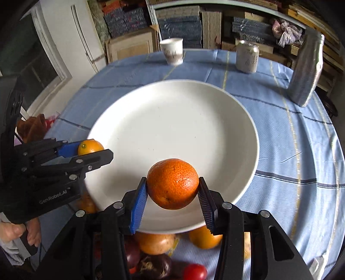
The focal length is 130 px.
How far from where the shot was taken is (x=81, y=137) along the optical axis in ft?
0.841

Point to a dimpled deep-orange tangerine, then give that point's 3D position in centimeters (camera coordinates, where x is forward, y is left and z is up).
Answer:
[172, 184], at (9.8, 0.1, -2.8)

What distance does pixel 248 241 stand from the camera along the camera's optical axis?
8.5 centimetres

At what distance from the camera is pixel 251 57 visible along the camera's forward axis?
243mm

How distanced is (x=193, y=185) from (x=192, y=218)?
0.133 feet

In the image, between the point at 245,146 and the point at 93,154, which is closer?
the point at 93,154

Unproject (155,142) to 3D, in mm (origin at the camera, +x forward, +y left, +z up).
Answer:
(200, 27, 7)

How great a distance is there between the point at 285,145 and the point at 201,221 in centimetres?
18.9

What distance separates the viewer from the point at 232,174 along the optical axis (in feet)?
0.463

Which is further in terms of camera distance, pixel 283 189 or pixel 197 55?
pixel 197 55

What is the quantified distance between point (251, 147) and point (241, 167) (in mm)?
30

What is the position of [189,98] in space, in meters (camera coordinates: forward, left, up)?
(0.235, -0.029, 0.091)

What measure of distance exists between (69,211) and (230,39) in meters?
1.454

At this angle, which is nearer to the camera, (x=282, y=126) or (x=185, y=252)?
(x=185, y=252)

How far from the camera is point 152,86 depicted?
0.244 m

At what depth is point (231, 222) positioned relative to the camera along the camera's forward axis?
0.191 feet

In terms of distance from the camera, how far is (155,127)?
8.47 inches

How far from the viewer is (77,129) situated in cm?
27.7
